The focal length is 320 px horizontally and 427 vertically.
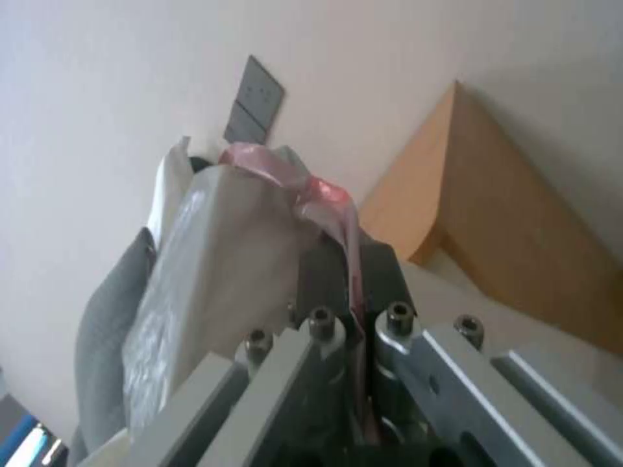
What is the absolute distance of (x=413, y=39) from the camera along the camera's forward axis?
20.26 inches

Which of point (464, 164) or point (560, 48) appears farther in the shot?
point (560, 48)

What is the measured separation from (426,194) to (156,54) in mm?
668

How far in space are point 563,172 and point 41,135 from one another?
4.489 ft

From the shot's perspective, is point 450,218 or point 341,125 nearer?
point 450,218

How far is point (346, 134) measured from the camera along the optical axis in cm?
62.9

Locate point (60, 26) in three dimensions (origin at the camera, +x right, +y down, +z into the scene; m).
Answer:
(-0.631, -0.389, 0.777)

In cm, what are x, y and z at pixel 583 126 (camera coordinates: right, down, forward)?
(41.6, -12.5, 48.0)

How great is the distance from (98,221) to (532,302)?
1.228 m

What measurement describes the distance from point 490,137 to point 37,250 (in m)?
1.731

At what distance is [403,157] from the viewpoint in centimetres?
54.8

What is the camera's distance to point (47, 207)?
116.2 cm

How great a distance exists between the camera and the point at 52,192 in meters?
1.110

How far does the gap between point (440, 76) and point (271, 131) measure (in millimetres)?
351

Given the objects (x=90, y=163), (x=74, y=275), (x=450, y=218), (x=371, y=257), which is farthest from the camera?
(x=74, y=275)

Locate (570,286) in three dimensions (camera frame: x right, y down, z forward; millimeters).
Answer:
(308, 47, 373)

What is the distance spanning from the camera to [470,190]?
1.112 feet

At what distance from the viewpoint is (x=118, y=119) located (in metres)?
0.838

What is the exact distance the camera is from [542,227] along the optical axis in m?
0.408

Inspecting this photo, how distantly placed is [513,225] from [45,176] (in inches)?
54.15

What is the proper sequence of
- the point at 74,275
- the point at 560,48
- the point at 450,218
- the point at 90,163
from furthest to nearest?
1. the point at 74,275
2. the point at 90,163
3. the point at 560,48
4. the point at 450,218

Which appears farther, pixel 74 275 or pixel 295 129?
pixel 74 275

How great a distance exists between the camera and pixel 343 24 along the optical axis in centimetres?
54.3
